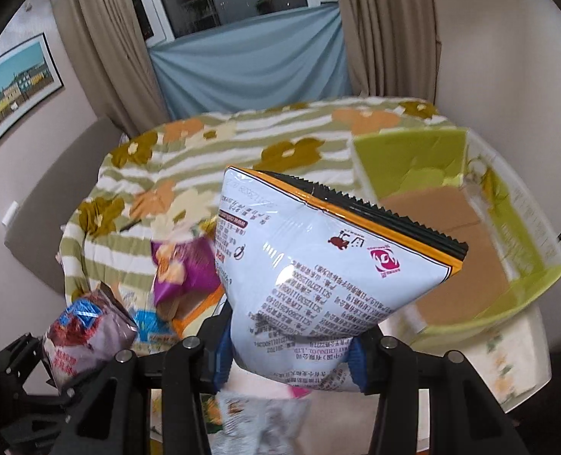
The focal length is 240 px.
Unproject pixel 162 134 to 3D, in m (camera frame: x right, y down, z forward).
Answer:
(-0.663, -0.523, 1.119)

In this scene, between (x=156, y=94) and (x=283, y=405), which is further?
(x=156, y=94)

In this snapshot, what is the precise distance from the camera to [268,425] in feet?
0.584

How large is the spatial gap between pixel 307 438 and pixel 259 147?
95.1 cm

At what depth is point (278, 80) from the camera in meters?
1.320

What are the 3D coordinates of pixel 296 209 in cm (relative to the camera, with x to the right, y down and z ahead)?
(0.6, -0.7, 8.9)

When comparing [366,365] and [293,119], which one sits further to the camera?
[293,119]

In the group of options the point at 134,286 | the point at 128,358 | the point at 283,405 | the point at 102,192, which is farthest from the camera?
the point at 102,192

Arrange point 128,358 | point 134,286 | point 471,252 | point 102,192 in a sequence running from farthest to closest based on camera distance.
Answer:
1. point 102,192
2. point 134,286
3. point 471,252
4. point 128,358

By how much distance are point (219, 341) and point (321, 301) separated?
0.135 feet

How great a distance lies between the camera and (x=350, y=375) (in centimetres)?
8.9

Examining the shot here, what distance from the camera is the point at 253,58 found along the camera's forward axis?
119.8cm

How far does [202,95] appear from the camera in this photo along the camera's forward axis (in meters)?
1.358

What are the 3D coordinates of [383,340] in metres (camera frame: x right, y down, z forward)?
(0.039, 0.043, 0.075)

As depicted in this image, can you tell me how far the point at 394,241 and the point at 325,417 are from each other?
255 mm

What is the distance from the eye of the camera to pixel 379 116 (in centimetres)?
87.3

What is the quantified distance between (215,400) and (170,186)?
35.80 inches

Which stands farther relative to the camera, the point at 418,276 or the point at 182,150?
the point at 182,150

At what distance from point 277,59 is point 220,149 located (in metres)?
0.799

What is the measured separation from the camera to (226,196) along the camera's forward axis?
0.106m

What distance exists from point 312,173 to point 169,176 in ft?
2.225

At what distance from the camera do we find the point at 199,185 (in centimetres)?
88.1

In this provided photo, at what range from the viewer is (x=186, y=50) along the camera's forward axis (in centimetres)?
109.5
